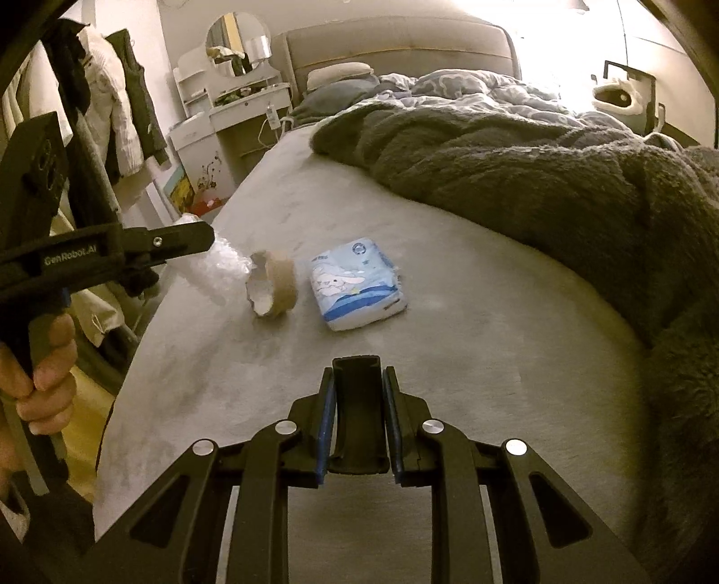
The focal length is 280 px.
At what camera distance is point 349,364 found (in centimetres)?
10.9

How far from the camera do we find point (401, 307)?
0.588ft

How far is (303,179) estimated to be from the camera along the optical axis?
16.45 inches

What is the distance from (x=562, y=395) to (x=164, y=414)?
25.6 cm

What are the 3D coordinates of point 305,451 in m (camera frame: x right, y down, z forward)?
(-0.016, 0.043, 0.070)

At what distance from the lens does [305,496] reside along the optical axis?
10.7 centimetres

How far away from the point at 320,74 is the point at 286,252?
4.475 ft

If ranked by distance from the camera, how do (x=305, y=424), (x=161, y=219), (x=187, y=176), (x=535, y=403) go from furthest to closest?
1. (x=187, y=176)
2. (x=161, y=219)
3. (x=535, y=403)
4. (x=305, y=424)

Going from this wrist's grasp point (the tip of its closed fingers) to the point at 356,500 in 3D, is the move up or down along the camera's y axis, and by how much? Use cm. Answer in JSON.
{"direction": "down", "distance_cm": 5.5}

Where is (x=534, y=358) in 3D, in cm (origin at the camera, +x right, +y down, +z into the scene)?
(10.2, 3.2, 13.6)

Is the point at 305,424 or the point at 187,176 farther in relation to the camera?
the point at 187,176

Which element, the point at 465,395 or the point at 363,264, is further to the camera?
the point at 363,264

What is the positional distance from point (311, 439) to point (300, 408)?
0.019 m

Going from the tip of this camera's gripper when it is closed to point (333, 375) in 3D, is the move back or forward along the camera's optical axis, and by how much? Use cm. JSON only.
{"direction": "back", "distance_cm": 2.3}

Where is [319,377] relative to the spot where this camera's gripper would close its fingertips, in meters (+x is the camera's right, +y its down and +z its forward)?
(-0.025, 0.007, 0.027)

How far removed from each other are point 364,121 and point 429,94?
1.044 metres

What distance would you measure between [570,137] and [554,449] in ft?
1.164

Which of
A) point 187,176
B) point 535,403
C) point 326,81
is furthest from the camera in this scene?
point 187,176

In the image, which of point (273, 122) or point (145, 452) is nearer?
point (145, 452)

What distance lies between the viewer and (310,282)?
0.720 ft

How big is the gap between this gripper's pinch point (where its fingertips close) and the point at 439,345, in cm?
5.5

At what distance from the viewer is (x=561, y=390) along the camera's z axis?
0.117 meters

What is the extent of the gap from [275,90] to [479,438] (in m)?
1.683

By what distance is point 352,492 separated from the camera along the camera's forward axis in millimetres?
107

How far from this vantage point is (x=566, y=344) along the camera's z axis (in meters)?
0.134

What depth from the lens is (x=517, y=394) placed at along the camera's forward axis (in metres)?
0.124

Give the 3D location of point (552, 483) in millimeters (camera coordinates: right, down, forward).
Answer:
(49, 46, 46)
